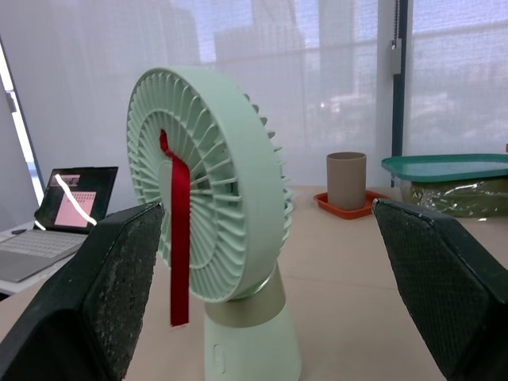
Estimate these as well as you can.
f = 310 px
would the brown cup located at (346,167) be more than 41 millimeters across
Yes
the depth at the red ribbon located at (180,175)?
165 millimeters
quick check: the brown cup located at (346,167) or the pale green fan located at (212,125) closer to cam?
The pale green fan
